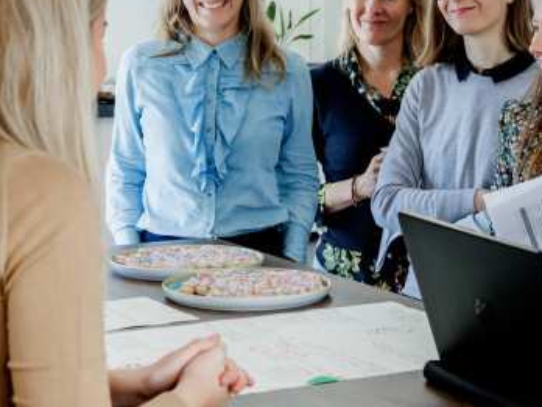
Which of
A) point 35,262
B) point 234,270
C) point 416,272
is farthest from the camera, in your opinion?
point 234,270

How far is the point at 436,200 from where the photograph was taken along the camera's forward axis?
235 centimetres

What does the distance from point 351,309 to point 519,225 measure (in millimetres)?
319

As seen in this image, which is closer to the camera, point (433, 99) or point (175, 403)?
point (175, 403)

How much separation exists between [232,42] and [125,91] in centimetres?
31

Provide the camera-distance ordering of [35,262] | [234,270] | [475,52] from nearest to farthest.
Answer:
1. [35,262]
2. [234,270]
3. [475,52]

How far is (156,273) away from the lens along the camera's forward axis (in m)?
2.18

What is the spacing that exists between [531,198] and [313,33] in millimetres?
5515

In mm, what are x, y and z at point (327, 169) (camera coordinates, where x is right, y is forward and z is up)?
(152, 2945, 92)

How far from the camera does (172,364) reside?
4.39 feet

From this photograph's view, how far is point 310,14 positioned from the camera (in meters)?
7.07

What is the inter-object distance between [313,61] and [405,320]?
5.43 m

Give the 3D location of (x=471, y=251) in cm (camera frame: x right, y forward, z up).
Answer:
(25, 137, -6)

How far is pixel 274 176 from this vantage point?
9.22ft

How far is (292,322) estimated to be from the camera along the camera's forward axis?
1.83m

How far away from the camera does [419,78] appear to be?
2606 mm

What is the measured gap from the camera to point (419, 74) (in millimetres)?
2612

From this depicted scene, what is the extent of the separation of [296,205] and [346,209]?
0.13 metres

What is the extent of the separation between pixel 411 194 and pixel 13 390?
146 cm

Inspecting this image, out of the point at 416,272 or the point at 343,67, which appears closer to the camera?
the point at 416,272

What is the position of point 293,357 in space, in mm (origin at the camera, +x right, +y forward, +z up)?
(33, 1619, -228)

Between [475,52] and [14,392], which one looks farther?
[475,52]

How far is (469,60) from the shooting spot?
2.58 meters
